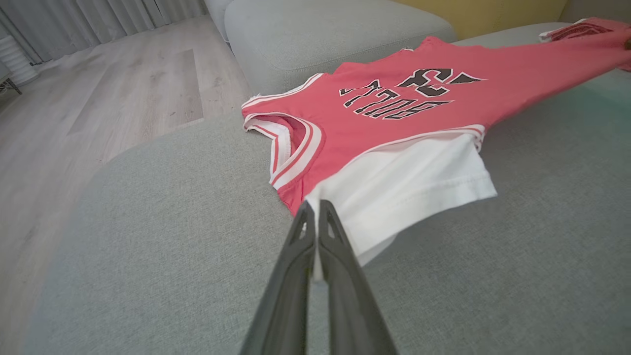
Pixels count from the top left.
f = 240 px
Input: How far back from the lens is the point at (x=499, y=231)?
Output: 19.2 cm
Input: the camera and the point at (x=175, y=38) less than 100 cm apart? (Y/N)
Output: N
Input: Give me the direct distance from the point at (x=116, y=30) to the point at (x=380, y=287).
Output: 383.3 cm
